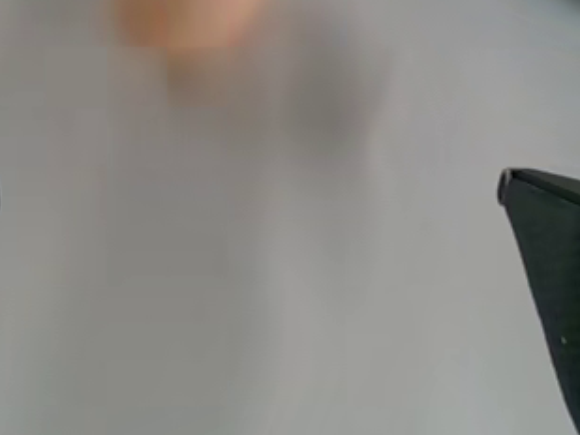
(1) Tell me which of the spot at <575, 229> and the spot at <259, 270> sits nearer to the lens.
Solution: the spot at <575, 229>
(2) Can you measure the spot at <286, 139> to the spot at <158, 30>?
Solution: 4.4cm
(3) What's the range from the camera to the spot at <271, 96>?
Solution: 20.0cm
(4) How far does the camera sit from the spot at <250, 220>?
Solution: 18.5cm
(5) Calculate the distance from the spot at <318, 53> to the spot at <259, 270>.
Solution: 6.7cm
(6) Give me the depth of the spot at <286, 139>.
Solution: 19.5cm
